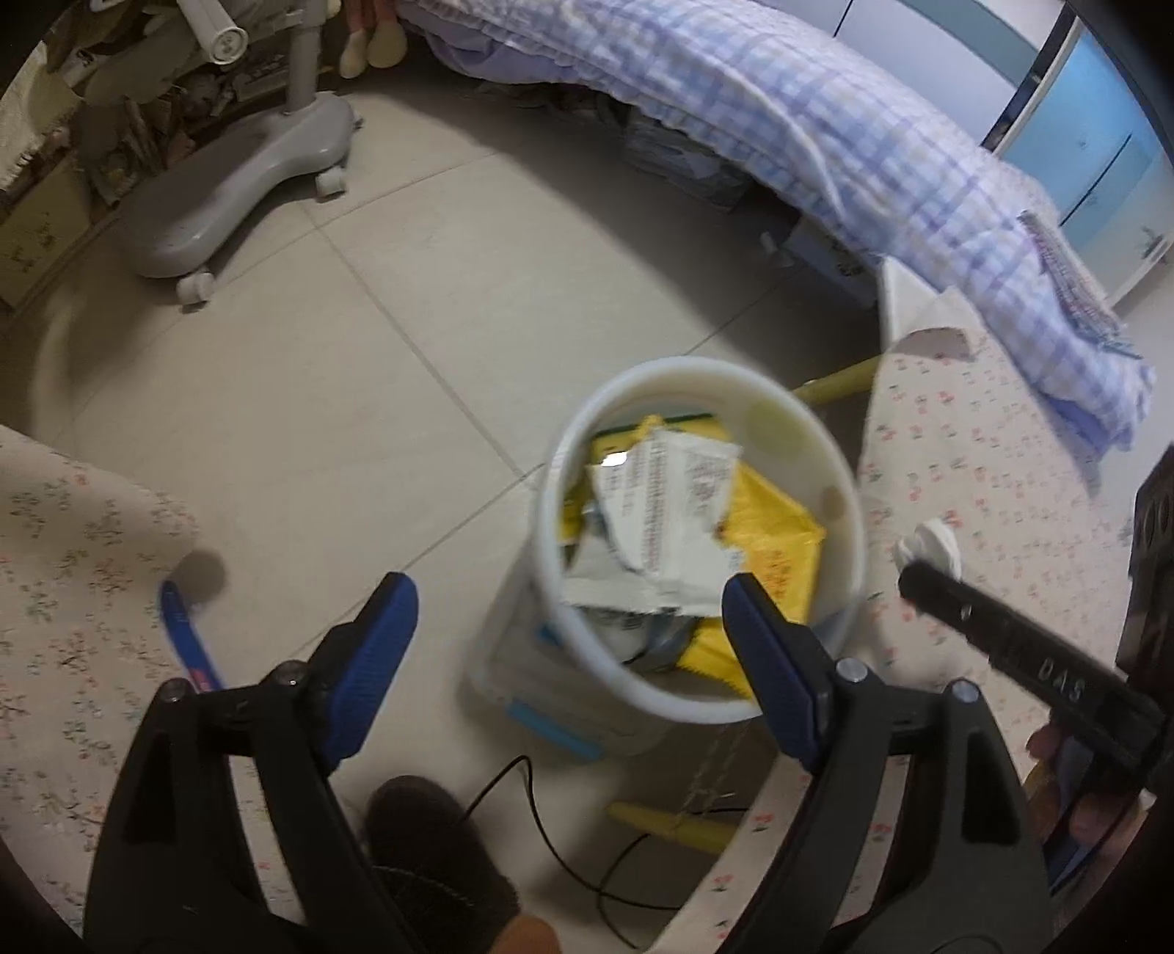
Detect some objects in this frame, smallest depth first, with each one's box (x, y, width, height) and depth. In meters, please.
yellow packet: [562, 415, 264, 283]; 0.220 m
white plastic bucket: [532, 357, 333, 367]; 0.253 m

